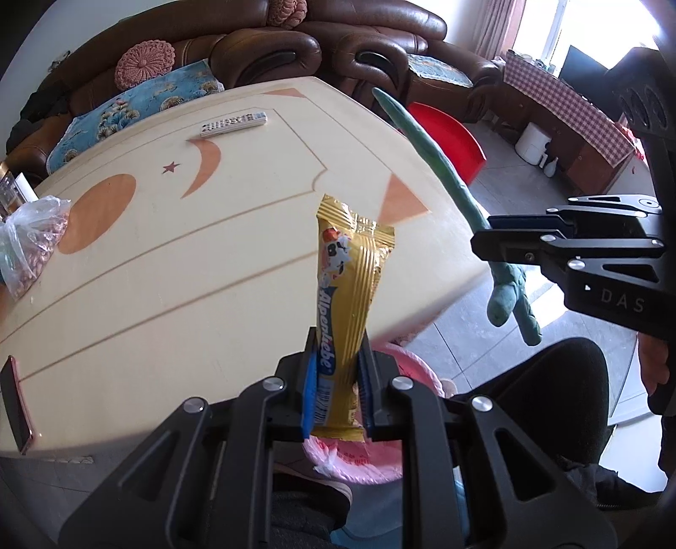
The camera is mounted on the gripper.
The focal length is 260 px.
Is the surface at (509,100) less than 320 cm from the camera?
yes
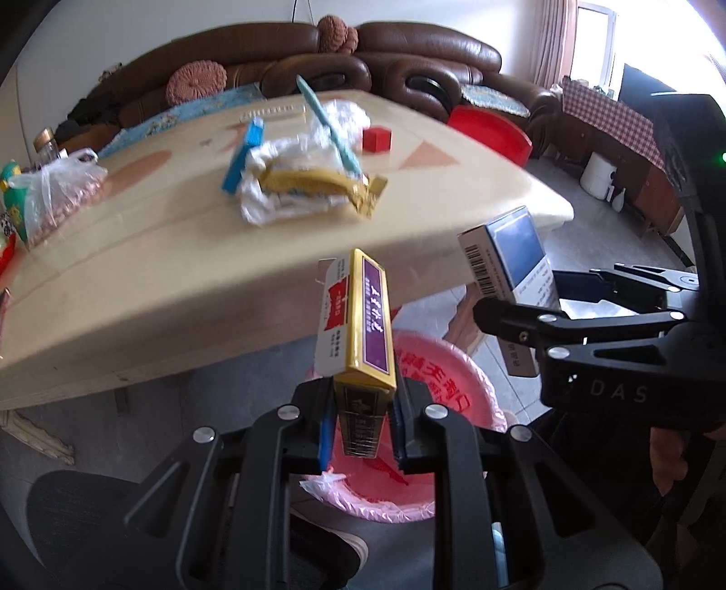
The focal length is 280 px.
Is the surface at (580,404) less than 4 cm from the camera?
no
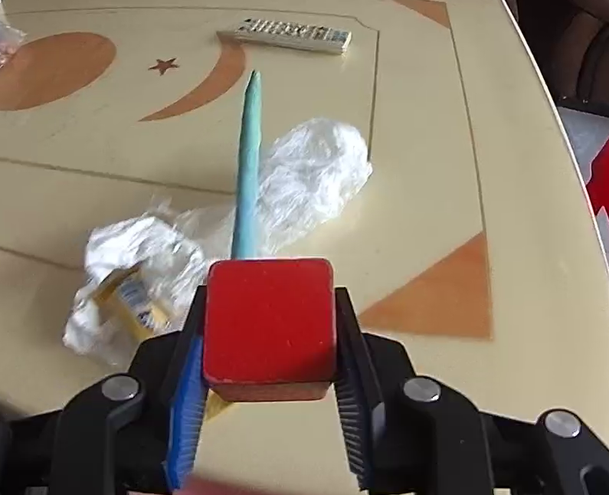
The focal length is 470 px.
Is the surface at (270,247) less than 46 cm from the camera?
yes
